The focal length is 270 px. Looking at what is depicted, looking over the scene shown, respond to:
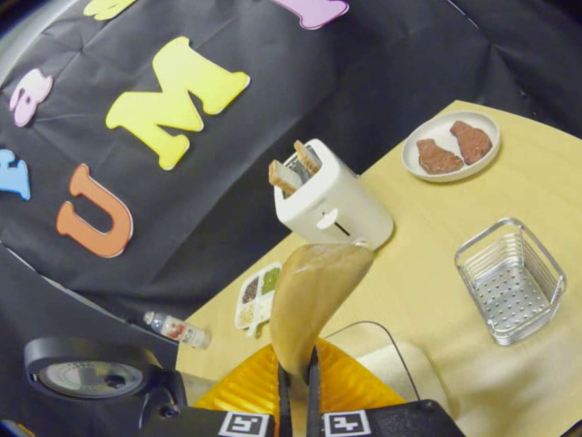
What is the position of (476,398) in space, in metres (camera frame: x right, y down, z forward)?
(0.191, 0.201, 0.145)

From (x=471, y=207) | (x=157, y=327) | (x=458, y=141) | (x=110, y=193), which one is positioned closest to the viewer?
(x=471, y=207)

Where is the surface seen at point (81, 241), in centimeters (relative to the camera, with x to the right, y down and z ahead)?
(-75.3, 7.3, 70.2)

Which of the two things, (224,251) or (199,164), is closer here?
(199,164)

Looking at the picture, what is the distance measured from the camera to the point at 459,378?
180 mm

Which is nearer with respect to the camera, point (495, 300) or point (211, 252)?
point (495, 300)

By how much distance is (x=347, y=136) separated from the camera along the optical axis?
64.9 cm

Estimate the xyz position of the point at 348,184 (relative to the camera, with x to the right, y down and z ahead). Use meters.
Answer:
(0.078, -0.054, 0.347)

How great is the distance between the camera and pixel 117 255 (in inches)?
29.26

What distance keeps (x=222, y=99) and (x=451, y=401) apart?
78.3cm

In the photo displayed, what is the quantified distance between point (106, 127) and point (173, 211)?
37.4 cm

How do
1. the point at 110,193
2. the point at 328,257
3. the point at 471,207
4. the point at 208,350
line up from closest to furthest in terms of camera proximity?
the point at 328,257 < the point at 471,207 < the point at 208,350 < the point at 110,193

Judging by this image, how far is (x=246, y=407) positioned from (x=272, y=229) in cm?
68.8

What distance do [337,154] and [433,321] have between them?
1.759 ft

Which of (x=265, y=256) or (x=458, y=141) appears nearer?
(x=458, y=141)

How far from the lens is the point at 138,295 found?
2.631 feet

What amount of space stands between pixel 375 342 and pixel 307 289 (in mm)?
277

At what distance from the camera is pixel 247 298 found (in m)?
0.597

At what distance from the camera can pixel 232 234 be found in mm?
754

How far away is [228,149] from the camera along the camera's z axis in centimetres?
64.6

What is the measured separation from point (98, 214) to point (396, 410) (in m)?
0.912

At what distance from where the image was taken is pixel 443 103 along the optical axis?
60.2cm

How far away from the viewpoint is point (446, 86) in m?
0.572
